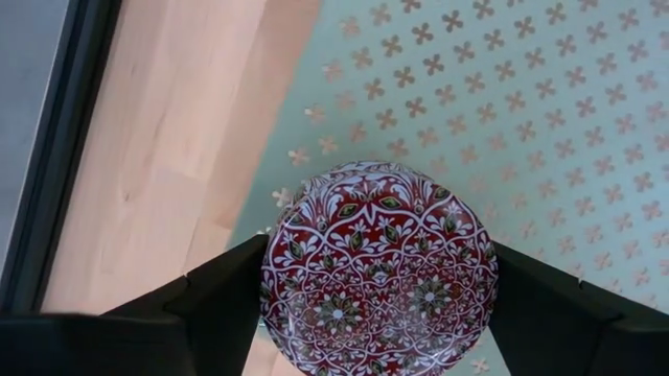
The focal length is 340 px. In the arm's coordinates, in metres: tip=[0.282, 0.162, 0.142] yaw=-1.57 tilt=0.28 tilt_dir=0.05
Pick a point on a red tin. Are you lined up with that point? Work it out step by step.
Red tin: at (379, 268)
Going straight down, the gripper lands at: (368, 250)
Gap right in the picture ≈ 0.001 m
Gap up in the picture ≈ 0.001 m
Picture right, in the arm's axes = (cos(yaw), sin(yaw)) = (cos(-1.57), sin(-1.57)) = (0.001, -1.000)
Picture up, in the arm's axes = (-sin(yaw), cos(yaw)) = (1.000, 0.001)
Move = gap right · picture right + gap up · picture up = 0.001 · (0.001, -1.000) + 0.001 · (1.000, 0.001) = (0.001, -0.001) m
Goal = tip + move = (0.282, 0.162) + (0.001, -0.001) = (0.283, 0.161) m
Length of the move = √(0.001² + (-0.001)²) = 0.001 m
Lined up (within 0.02 m)? 0.001 < 0.02, so yes
